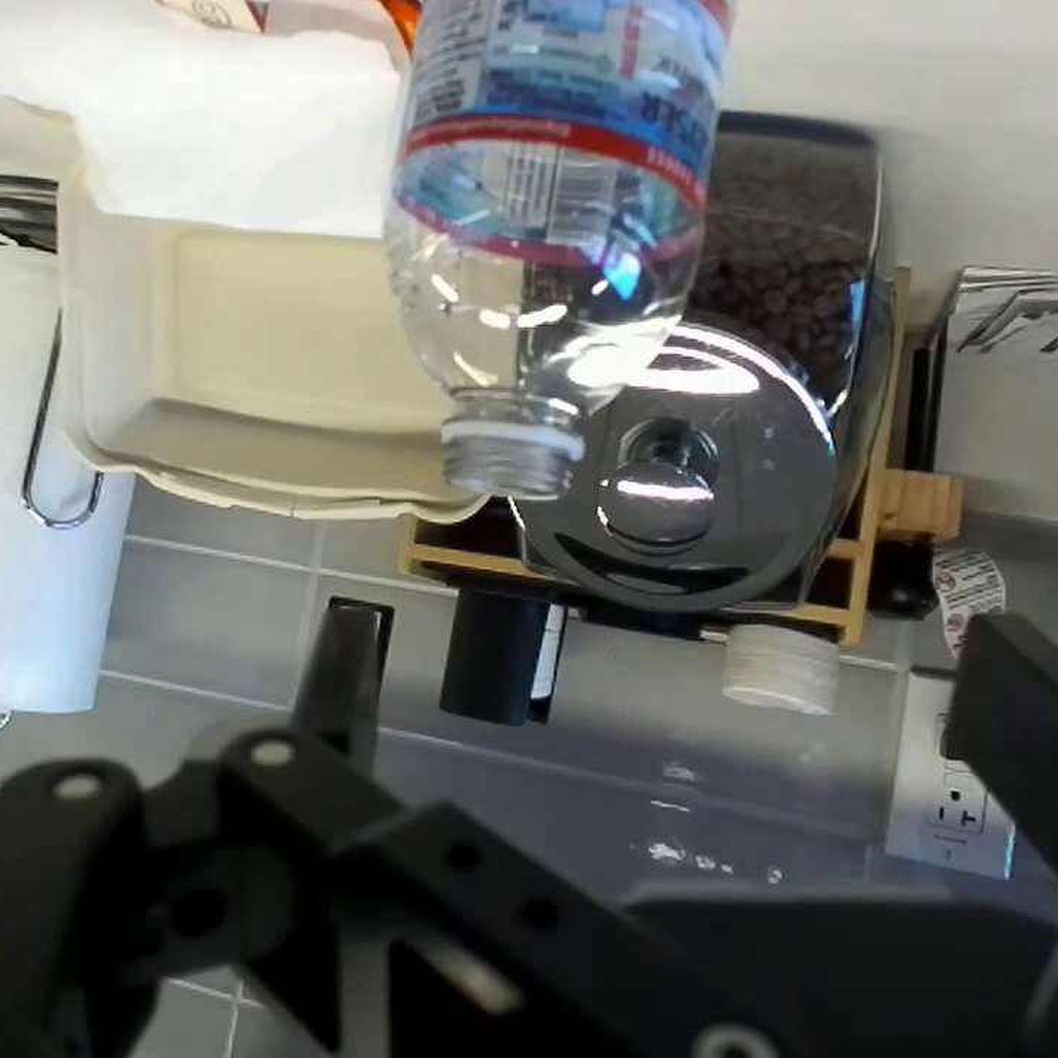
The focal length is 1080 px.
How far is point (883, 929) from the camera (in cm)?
9.2
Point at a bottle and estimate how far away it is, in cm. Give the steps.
Pixel: (545, 210)
Endpoints: (385, 219), (697, 259)
Apparent size = √((697 − 385)² + (259 − 219)²) = 315 px
Real size ≈ 6.0 cm
Depth = focal length × real size ÷ apparent size = 1080 × 6.0 ÷ 315 = 20.6 cm
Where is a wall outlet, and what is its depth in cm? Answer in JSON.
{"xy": [951, 825], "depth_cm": 63.5}
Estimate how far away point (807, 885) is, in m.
0.66
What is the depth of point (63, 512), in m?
0.66
